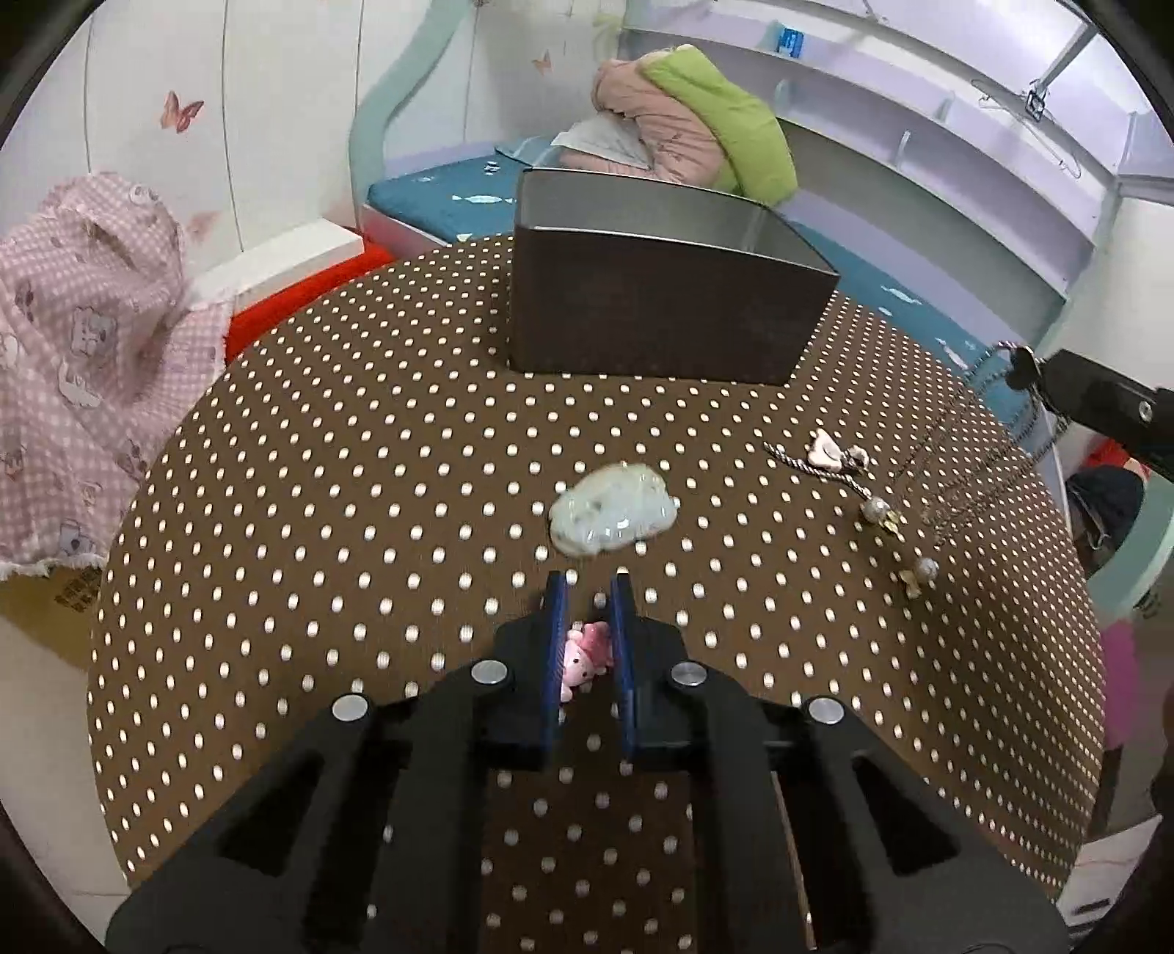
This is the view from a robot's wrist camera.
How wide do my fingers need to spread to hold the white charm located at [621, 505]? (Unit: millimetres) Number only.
27

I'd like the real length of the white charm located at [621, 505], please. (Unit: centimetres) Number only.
4.3

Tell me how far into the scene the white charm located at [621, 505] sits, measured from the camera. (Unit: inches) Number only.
5.8

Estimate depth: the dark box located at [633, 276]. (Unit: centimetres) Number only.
16.0

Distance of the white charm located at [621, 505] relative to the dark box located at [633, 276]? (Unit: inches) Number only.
3.4

